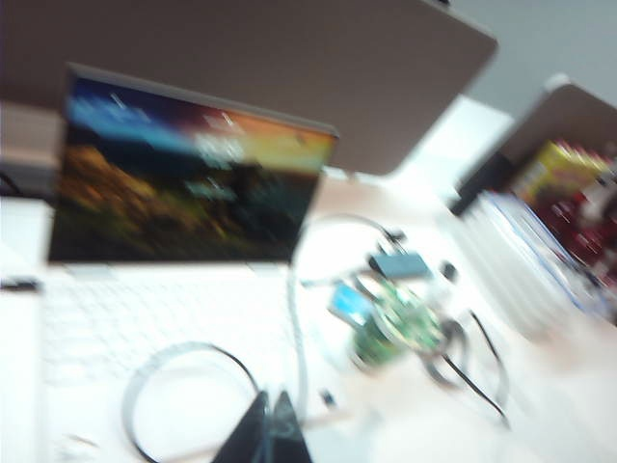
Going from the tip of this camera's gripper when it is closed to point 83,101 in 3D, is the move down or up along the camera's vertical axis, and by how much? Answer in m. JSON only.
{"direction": "up", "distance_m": 0.152}

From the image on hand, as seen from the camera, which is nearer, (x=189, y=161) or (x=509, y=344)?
(x=189, y=161)

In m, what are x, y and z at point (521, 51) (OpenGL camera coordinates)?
(1.011, 0.896, -2.177)

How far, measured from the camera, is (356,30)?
60.3cm

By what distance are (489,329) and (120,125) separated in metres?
0.652

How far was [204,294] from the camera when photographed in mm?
503

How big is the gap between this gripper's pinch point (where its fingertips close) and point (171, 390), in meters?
0.359

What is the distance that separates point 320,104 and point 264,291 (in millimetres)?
313

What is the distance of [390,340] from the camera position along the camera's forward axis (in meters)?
0.495

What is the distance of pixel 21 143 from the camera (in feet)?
1.718

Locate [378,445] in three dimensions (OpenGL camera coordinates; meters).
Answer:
(0.069, -0.237, -0.491)

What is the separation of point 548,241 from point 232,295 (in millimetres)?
655

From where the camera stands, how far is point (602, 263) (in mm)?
901

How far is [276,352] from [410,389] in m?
0.196

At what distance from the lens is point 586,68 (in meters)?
1.938

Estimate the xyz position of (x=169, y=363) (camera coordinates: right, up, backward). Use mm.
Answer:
(-144, -127, -428)

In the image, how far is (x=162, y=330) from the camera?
0.448m

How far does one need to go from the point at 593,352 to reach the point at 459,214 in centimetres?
38.2

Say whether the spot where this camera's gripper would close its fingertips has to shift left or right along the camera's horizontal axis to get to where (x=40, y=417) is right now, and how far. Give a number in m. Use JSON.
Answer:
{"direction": "left", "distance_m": 0.209}

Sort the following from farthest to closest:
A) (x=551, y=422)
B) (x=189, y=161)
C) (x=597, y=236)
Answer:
(x=597, y=236) > (x=551, y=422) > (x=189, y=161)

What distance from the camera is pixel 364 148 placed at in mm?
804

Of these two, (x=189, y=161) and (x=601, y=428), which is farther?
(x=601, y=428)

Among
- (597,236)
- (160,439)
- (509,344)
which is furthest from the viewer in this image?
(597,236)

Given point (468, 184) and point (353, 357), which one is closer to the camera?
point (353, 357)

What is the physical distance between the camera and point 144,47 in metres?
0.521

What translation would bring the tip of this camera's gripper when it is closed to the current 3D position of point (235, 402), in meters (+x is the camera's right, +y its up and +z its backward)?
(-0.071, -0.131, -0.340)

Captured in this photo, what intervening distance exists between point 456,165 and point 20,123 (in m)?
1.051
